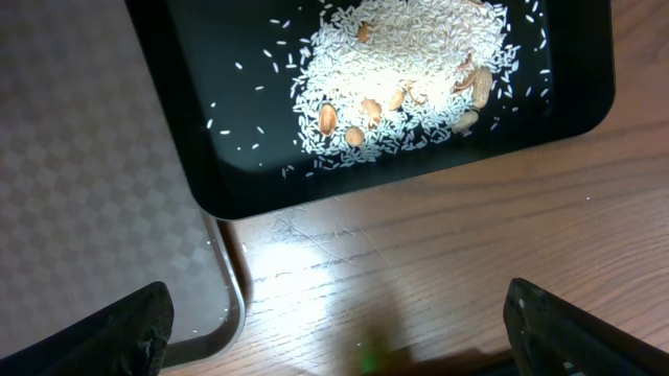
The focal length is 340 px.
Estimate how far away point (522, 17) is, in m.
0.233
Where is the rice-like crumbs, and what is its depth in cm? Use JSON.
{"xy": [397, 73], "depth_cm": 23.6}
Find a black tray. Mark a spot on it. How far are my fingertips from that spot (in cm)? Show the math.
Where the fingertips would meet: pixel (330, 311), depth ≈ 9.5 cm
Black tray: pixel (241, 168), depth ≈ 24.9 cm
Forward = object depth - fingertip depth = 24.9 - 9.5 = 15.4 cm
Right of the fingertips ≈ -6.5 cm
Down from the fingertips ≈ -4.8 cm
Distance = sqrt(forward^2 + right^2 + down^2) = sqrt(15.4^2 + (-6.5)^2 + (-4.8)^2) = 17.4 cm
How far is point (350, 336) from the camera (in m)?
0.286
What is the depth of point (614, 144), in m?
0.258
